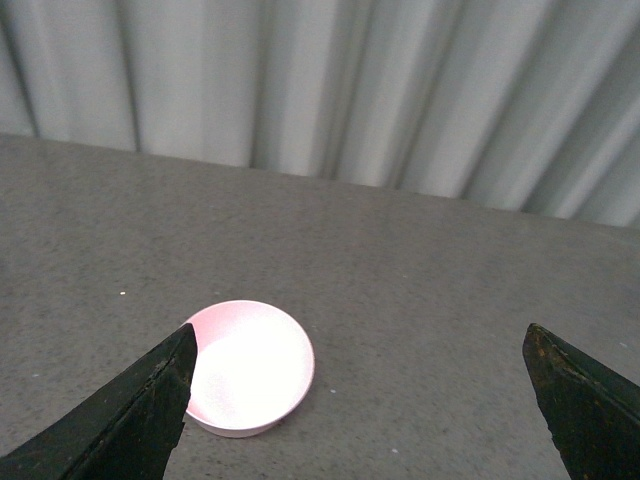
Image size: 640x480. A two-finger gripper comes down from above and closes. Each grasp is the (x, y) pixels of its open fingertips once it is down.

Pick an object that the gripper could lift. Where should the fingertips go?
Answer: [[267, 363], [326, 358]]

